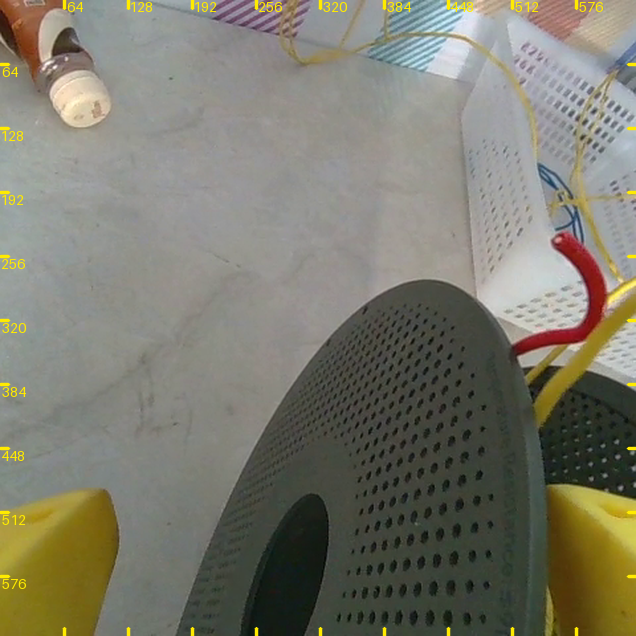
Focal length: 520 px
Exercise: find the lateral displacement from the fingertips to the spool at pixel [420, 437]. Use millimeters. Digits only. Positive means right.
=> +19
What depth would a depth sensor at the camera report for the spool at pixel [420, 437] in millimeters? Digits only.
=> 105
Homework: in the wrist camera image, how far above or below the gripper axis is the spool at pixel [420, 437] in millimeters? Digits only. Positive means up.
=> +5
